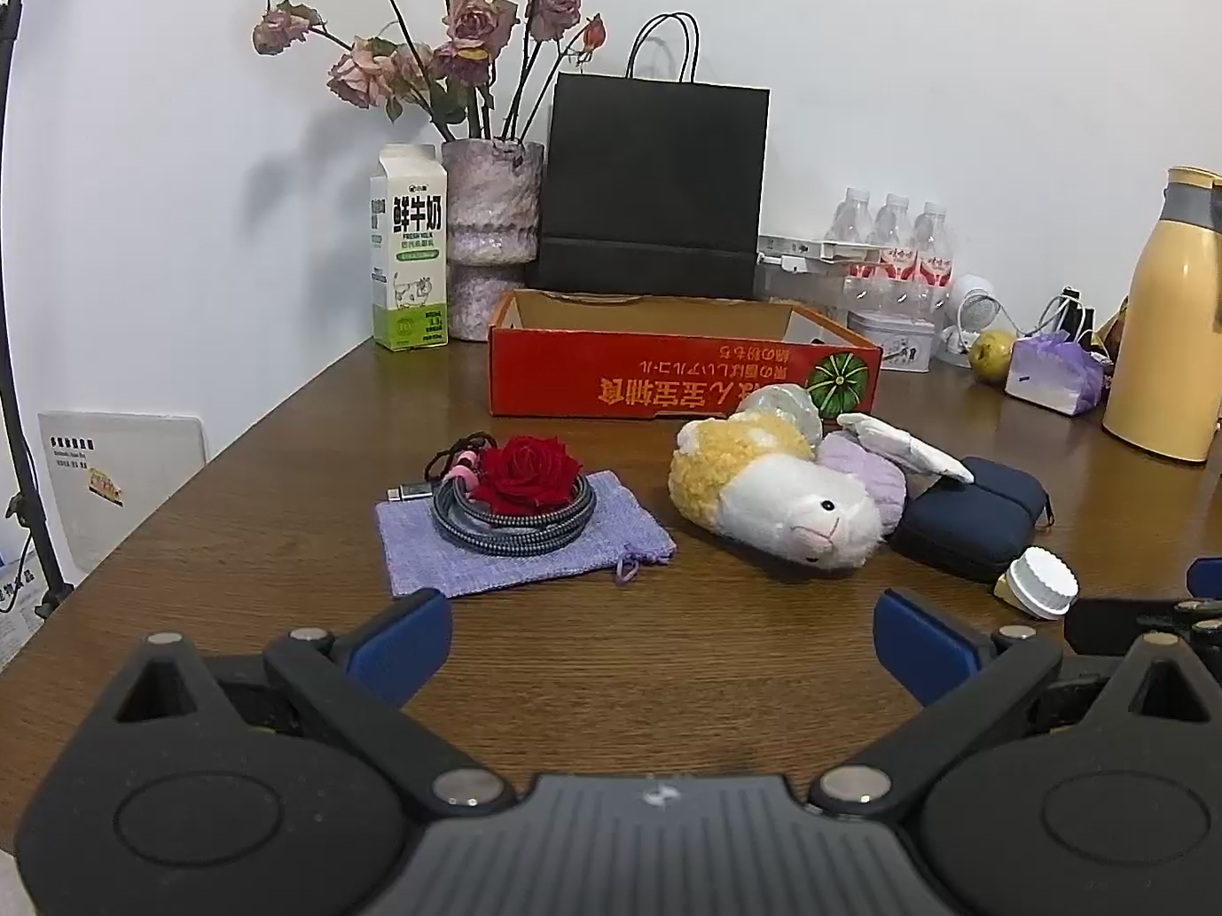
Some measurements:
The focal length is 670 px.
Prompt: Is the width of the red rose above 29 mm? (yes/no)
Response: yes

Prompt: From this vantage point, how far off is the red rose? Roughly is fine.
Response: roughly 340 mm

Prompt: What's the distance from my viewpoint to the red cardboard box? Roughly is fine.
Response: roughly 509 mm

